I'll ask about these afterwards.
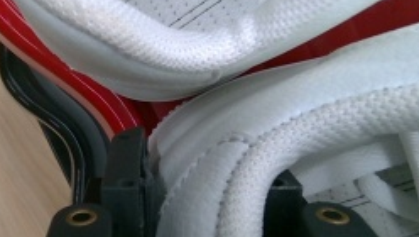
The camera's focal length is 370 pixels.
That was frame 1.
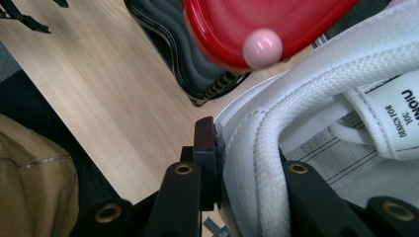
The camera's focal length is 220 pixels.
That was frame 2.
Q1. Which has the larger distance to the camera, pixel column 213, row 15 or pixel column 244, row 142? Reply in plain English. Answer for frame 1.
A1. The farther one is pixel column 213, row 15.

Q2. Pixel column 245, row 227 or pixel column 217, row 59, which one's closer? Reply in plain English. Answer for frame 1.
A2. Pixel column 245, row 227 is nearer the lens.

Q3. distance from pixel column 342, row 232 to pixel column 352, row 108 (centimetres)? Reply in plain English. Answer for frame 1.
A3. 2.4 cm or so.

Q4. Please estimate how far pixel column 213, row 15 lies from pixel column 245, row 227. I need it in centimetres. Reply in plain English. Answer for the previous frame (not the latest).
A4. Roughly 8.6 cm.

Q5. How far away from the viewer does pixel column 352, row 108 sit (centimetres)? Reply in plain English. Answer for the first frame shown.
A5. Looks like 7.7 cm.

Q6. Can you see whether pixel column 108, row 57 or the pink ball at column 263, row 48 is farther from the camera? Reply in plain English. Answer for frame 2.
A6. Pixel column 108, row 57.

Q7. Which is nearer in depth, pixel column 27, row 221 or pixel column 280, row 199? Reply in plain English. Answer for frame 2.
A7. Should be pixel column 280, row 199.

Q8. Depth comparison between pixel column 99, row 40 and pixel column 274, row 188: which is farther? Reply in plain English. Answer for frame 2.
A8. Pixel column 99, row 40 is the farther one.

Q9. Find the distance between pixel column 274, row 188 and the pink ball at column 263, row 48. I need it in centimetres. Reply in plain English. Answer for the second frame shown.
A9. Best guess: 13.1 cm.

